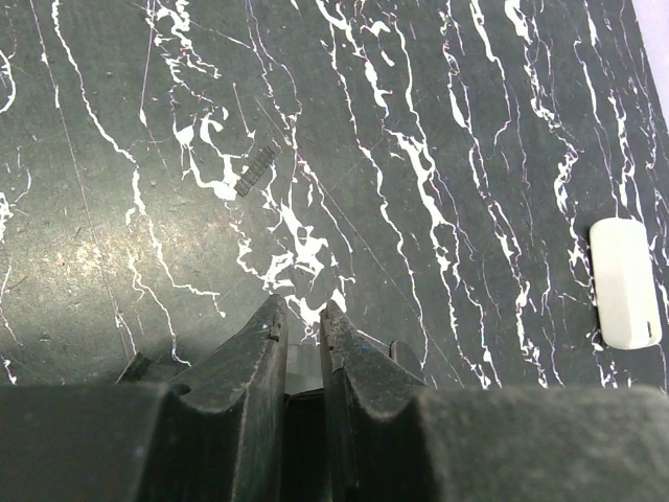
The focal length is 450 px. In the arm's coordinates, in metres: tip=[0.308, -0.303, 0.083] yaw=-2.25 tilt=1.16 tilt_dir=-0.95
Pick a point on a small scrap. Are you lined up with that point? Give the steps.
Small scrap: at (260, 162)
Spot straight below the gripper: (226, 319)
Error right in the image: about 0.012 m
Error up in the image: about 0.077 m
Image right, in the arm's axes = (cos(yaw), sin(yaw)) = (cos(-2.25), sin(-2.25)) = (-0.628, -0.778)
Image up, in the arm's axes = (-sin(yaw), cos(yaw)) = (0.778, -0.628)
Move = error right * image right + error up * image up = 0.012 * (-0.628, -0.778) + 0.077 * (0.778, -0.628) = (0.052, -0.058) m
New position = tip + move = (0.308, -0.303) + (0.052, -0.058) = (0.360, -0.361) m
Distance to move = sqrt(0.052^2 + (-0.058)^2) = 0.078 m
Lined up (within 0.02 m)? 0.078 >= 0.02, so no
